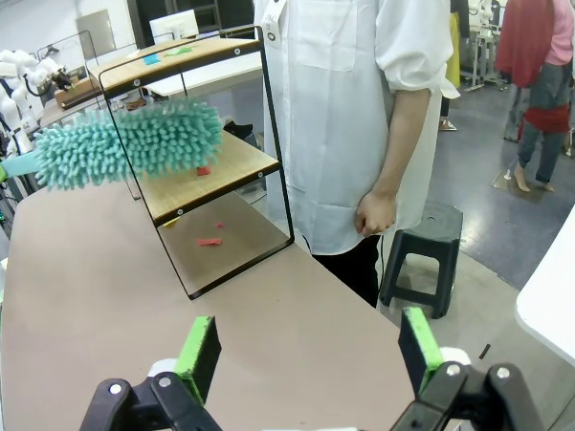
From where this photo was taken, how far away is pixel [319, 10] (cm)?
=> roughly 53.7 cm
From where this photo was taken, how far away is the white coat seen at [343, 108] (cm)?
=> roughly 61.5 cm
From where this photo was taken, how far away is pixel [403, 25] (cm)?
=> roughly 47.0 cm
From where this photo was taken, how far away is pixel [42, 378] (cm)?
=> roughly 41.0 cm
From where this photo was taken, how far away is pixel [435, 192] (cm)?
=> roughly 214.0 cm
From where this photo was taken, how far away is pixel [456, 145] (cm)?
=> roughly 263.1 cm
